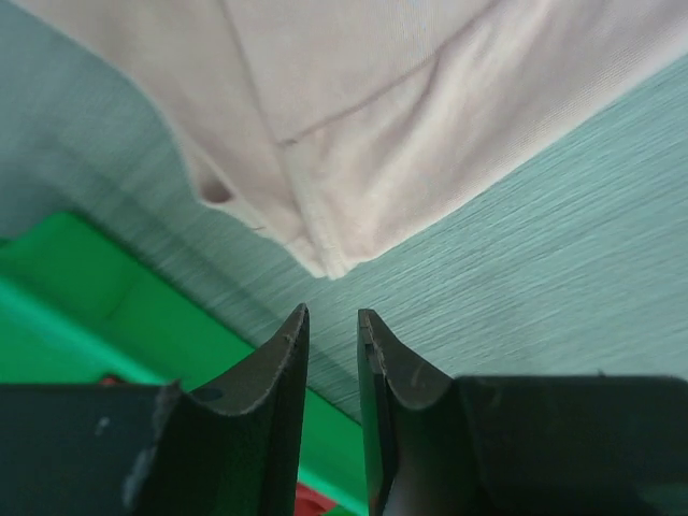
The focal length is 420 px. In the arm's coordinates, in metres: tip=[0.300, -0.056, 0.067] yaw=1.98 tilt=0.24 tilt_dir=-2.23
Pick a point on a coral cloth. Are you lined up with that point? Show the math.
Coral cloth: at (338, 124)
Going straight down, the gripper lands at: (350, 229)
Offset right in the picture ≈ -0.006 m
Offset up in the picture ≈ 0.047 m
Picture right, in the arm's axes = (cos(yaw), sin(yaw)) = (cos(1.98), sin(1.98)) = (-0.398, 0.917)
Picture up, in the arm's axes = (-sin(yaw), cos(yaw)) = (-0.917, -0.398)
Move = offset right × picture right + offset up × picture up = -0.006 × (-0.398, 0.917) + 0.047 × (-0.917, -0.398) = (-0.041, -0.024) m
New position = tip + move = (0.300, -0.056) + (-0.041, -0.024) = (0.259, -0.080) m
Distance to move = √((-0.041)² + (-0.024)²) = 0.048 m
Lined up (within 0.02 m)? 0.048 ≥ 0.02, so no
